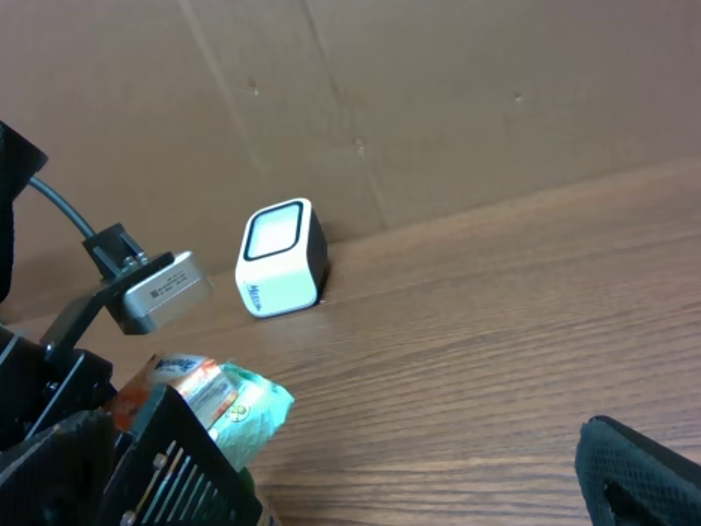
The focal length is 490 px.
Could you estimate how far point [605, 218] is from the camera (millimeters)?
478 mm or so.
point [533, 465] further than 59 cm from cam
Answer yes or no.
no
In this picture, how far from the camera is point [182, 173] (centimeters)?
Maybe 68.2 cm.
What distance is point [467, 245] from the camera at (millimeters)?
Approximately 531 mm.
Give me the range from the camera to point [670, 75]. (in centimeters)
Close to 49.5 cm.
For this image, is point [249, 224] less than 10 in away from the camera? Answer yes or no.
no
